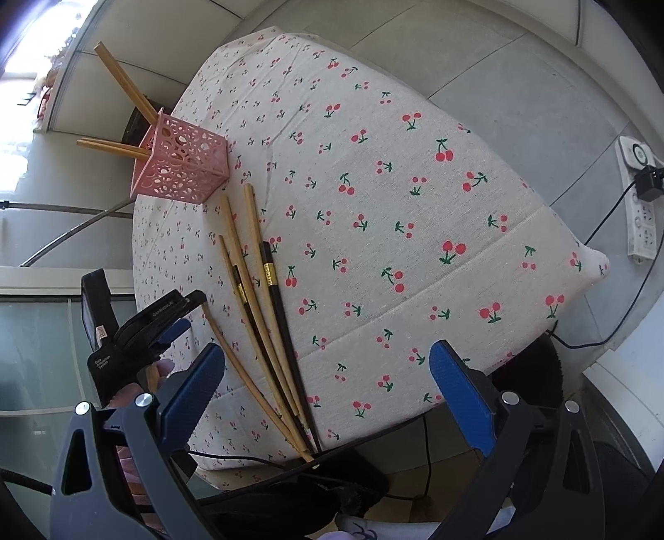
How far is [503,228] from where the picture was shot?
124 mm

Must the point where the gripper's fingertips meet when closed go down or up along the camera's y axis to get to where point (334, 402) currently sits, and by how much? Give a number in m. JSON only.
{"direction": "down", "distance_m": 0.065}

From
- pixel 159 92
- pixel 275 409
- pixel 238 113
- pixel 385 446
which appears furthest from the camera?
pixel 159 92

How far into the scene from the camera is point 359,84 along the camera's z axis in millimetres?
175

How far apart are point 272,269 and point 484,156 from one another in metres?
0.19

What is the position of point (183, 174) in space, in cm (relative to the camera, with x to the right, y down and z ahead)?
(-15.5, -10.7, 22.8)

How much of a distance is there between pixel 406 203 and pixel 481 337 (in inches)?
3.84

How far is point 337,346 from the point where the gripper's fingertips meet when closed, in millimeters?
59

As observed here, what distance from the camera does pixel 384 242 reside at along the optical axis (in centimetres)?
16.7

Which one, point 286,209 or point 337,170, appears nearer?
point 337,170

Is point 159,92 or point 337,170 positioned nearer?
point 337,170

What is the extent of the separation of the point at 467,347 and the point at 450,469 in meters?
0.42

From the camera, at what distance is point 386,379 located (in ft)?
0.54

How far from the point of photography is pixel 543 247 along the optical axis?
110 millimetres

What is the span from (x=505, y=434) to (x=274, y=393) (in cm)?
20.6

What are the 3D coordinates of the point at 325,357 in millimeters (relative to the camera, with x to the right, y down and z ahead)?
(-2, 64, 191)

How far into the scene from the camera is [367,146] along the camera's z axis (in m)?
0.17

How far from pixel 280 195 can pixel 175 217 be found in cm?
23.3

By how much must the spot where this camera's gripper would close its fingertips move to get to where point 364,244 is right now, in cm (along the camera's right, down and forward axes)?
(2.4, -5.7, 4.6)

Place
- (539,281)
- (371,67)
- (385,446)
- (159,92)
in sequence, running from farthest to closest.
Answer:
(159,92), (385,446), (371,67), (539,281)

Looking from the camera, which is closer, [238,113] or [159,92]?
[238,113]

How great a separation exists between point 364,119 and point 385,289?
13.2 centimetres

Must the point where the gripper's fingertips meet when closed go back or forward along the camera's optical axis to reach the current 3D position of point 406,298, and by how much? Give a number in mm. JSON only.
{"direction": "forward", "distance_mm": 29}

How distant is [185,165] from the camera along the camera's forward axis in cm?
21.8

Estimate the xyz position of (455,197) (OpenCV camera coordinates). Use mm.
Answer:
(79, -48, 140)

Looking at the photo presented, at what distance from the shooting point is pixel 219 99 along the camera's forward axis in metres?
0.29

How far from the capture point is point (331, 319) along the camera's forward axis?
0.19m
